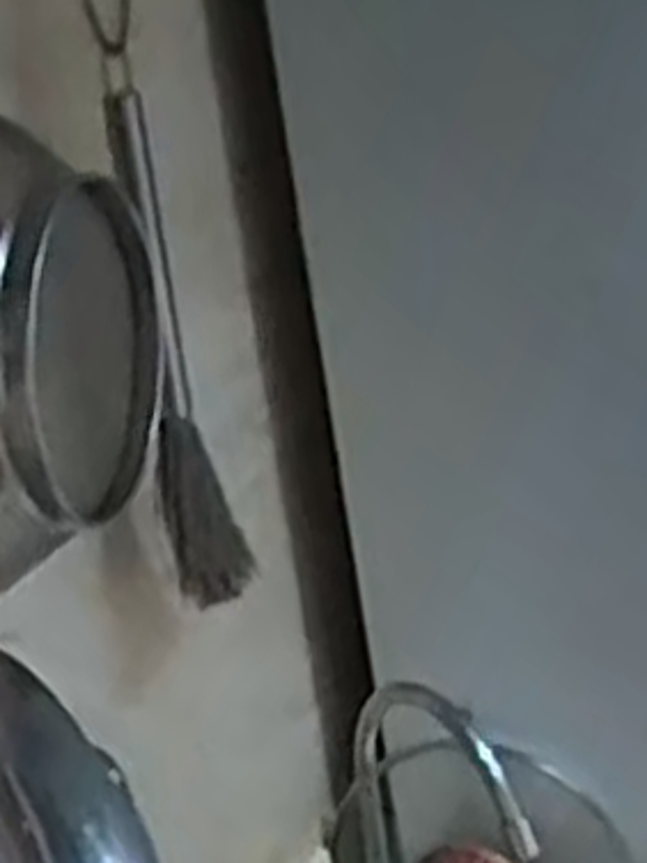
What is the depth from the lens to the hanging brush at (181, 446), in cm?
68.9
